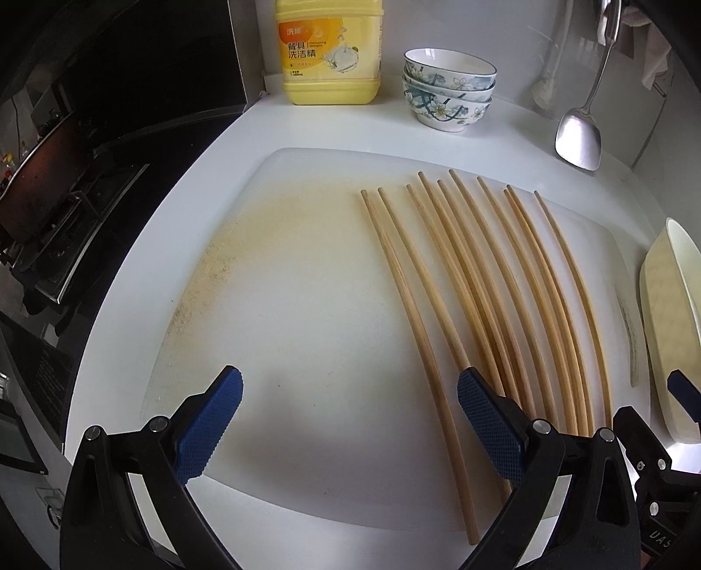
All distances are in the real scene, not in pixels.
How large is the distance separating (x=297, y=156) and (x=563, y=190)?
32.5 cm

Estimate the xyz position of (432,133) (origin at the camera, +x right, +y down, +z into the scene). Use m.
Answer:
(0.104, -0.203, 0.285)

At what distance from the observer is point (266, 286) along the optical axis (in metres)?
0.162

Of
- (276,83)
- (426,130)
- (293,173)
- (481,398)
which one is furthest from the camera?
(276,83)

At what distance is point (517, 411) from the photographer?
2.81 inches

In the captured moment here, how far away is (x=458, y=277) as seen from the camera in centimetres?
15.8

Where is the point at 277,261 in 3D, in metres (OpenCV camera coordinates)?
(-0.048, -0.021, 0.171)

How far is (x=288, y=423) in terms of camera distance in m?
0.124

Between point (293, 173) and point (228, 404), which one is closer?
point (228, 404)

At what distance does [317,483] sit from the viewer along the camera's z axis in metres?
0.108

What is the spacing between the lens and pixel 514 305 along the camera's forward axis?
151 mm

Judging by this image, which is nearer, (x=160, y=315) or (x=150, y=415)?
(x=150, y=415)

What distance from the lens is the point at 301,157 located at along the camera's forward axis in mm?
231

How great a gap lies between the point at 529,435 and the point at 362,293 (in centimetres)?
11.8

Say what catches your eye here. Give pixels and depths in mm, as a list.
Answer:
- chopsticks (478, 285): 155 mm
- white cutting board (285, 307): 155 mm

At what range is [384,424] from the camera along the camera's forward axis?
0.123 metres

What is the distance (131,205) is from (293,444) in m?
0.329

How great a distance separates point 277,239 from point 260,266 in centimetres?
2.4
